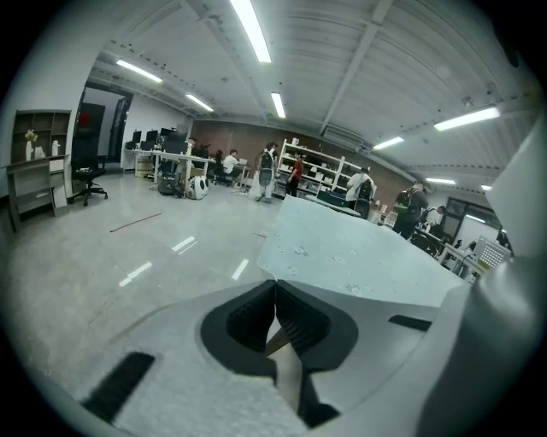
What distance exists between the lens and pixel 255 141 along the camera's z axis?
446.4 cm

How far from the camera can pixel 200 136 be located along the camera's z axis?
4650 millimetres

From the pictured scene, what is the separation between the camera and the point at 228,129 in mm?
4444

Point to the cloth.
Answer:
(359, 256)

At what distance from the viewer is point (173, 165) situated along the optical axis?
2.671 metres

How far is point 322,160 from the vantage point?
13.264 feet

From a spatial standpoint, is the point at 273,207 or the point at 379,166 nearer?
the point at 273,207

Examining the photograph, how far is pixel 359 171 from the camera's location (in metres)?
3.757

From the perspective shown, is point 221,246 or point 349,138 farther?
point 349,138

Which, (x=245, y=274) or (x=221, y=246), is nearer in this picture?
(x=245, y=274)

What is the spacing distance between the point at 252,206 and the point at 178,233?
174.7 cm

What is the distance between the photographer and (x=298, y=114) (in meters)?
3.352

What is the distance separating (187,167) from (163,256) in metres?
1.949

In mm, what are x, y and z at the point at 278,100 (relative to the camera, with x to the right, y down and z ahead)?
(118, -2658, 2313)

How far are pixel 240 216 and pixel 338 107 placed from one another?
3407 mm

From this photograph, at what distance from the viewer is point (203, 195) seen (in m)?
2.313

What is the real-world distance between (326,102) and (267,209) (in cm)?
297.8

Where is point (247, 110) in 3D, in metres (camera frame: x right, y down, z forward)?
(-0.906, -3.804, 3.748)
